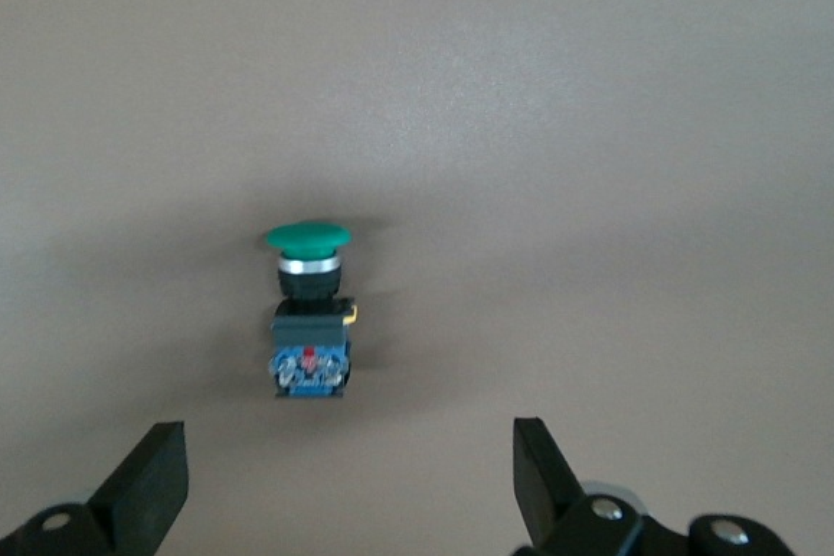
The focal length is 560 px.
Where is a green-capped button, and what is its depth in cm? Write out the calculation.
Position in the image: (304, 239)
Opposite edges: (268, 241), (349, 241)
Size in pixels = 349 - 268 = 81 px
True size: about 3.6 cm
Depth = focal length * true size / size in pixels = 560 * 3.6 / 81 = 24.9 cm
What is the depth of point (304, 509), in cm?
29.3
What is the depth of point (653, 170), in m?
0.277
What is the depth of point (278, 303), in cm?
28.0
